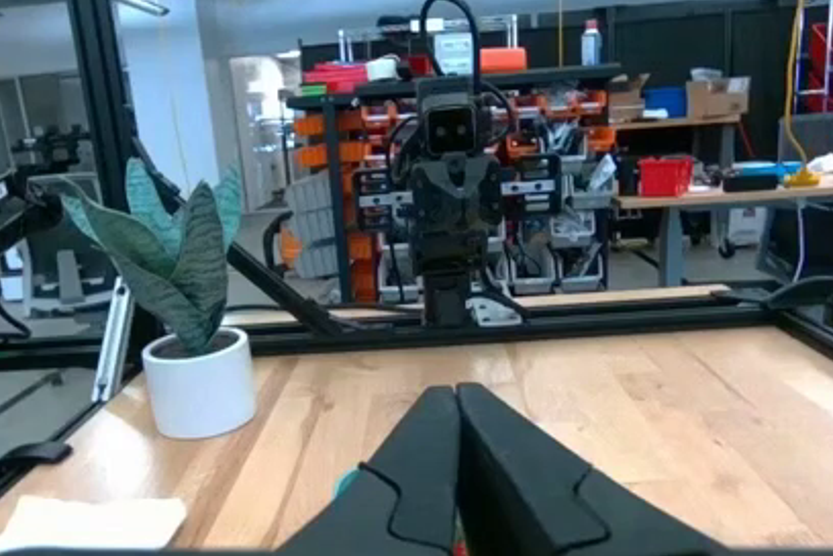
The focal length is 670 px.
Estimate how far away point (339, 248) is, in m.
2.724
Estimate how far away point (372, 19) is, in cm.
494.8
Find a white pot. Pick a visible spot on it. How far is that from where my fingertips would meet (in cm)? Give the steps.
Where the fingertips would meet: at (451, 412), depth ≈ 10.9 cm
White pot: at (201, 387), depth ≈ 56.7 cm
Forward = object depth - fingertip depth = 56.7 - 10.9 = 45.8 cm
Right of the fingertips ≈ -17.0 cm
Down from the fingertips ≈ 5.7 cm
Total distance = sqrt(forward^2 + right^2 + down^2) = sqrt(45.8^2 + (-17.0)^2 + 5.7^2) = 49.2 cm
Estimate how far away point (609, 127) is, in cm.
227.7
